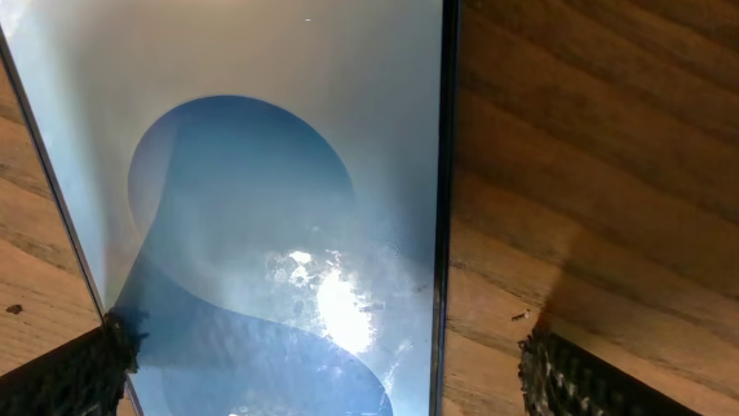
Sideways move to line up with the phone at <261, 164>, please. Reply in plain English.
With respect to the gripper tips, the lateral displacement of the phone at <261, 164> is 1.2 cm to the left.
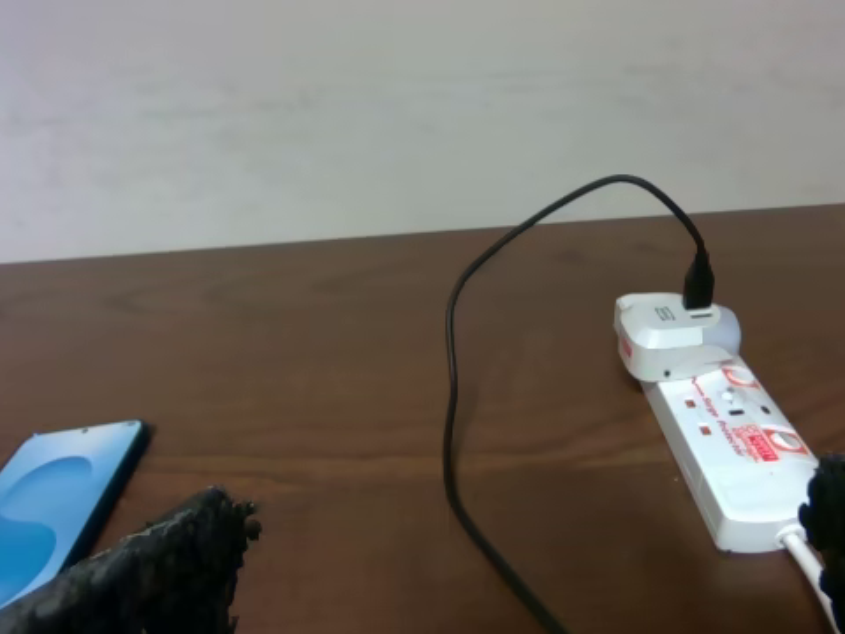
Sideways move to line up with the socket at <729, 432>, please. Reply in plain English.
With respect to the gripper tips, the lateral displacement of the socket at <729, 432> is 12.3 cm to the right.
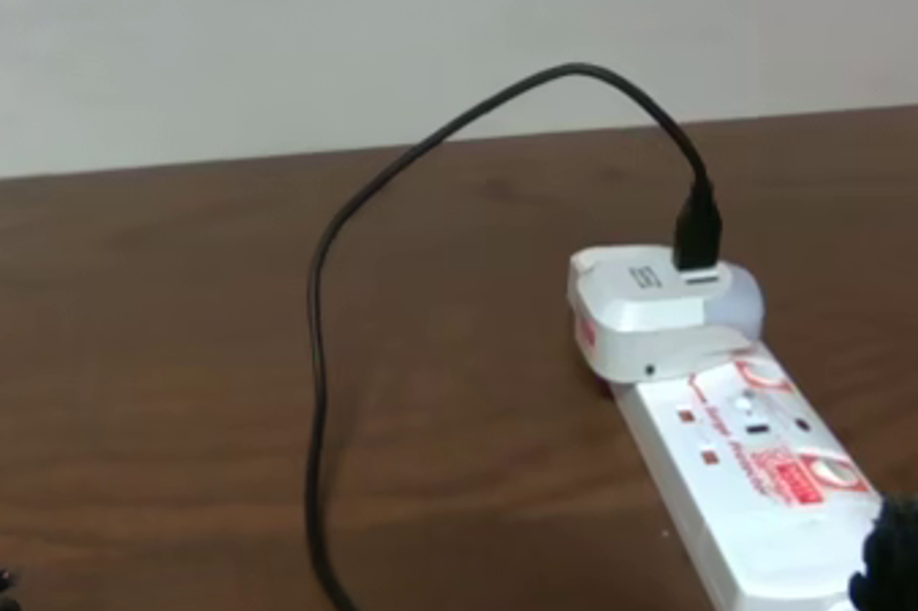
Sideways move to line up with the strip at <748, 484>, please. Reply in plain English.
With respect to the gripper tips, the lateral displacement of the strip at <748, 484> is 12.0 cm to the right.
